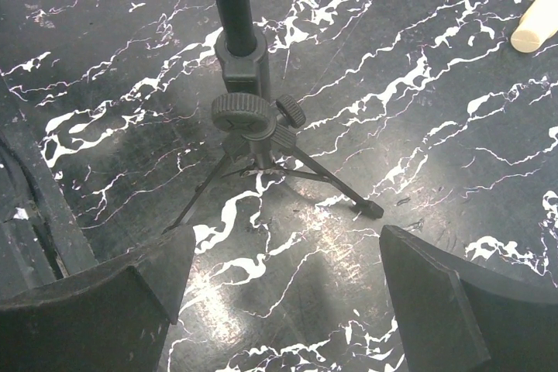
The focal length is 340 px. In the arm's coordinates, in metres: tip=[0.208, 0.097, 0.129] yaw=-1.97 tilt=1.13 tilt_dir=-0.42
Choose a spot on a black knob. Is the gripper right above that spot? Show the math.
Black knob: pixel (289, 108)
Where the gripper would land: (282, 252)
Offset right in the image ≈ 0.003 m
Offset up in the image ≈ 0.076 m
Image right, in the arm's axes = (cos(yaw), sin(yaw)) = (cos(-1.97), sin(-1.97)) = (-0.389, -0.921)
Image up, in the arm's axes = (-sin(yaw), cos(yaw)) = (0.921, -0.389)
Move = offset right × image right + offset up × image up = 0.003 × (-0.389, -0.921) + 0.076 × (0.921, -0.389) = (0.069, -0.032) m
Goal = tip + move = (0.208, 0.097) + (0.069, -0.032) = (0.277, 0.065) m
Distance to move = √(0.069² + (-0.032)²) = 0.076 m
Lined up (within 0.02 m)? 0.076 ≥ 0.02, so no
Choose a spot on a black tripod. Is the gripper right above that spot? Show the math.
Black tripod: pixel (255, 120)
Where the gripper would land: (282, 252)
Offset right in the image ≈ -0.012 m
Offset up in the image ≈ 0.035 m
Image right, in the arm's axes = (cos(yaw), sin(yaw)) = (cos(-1.97), sin(-1.97)) = (-0.389, -0.921)
Image up, in the arm's axes = (-sin(yaw), cos(yaw)) = (0.921, -0.389)
Move = offset right × image right + offset up × image up = -0.012 × (-0.389, -0.921) + 0.035 × (0.921, -0.389) = (0.037, -0.003) m
Goal = tip + move = (0.208, 0.097) + (0.037, -0.003) = (0.245, 0.094) m
Distance to move = √(0.037² + (-0.003)²) = 0.037 m
Lined up (within 0.02 m)? 0.037 ≥ 0.02, so no
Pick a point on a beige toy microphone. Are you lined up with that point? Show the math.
Beige toy microphone: pixel (547, 15)
Where the gripper would land: (282, 252)
Offset right in the image ≈ 0.231 m
Offset up in the image ≈ 0.197 m
Image right, in the arm's axes = (cos(yaw), sin(yaw)) = (cos(-1.97), sin(-1.97)) = (-0.389, -0.921)
Image up, in the arm's axes = (-sin(yaw), cos(yaw)) = (0.921, -0.389)
Move = offset right × image right + offset up × image up = 0.231 × (-0.389, -0.921) + 0.197 × (0.921, -0.389) = (0.092, -0.289) m
Goal = tip + move = (0.208, 0.097) + (0.092, -0.289) = (0.300, -0.192) m
Distance to move = √(0.092² + (-0.289)²) = 0.303 m
Lined up (within 0.02 m)? 0.303 ≥ 0.02, so no
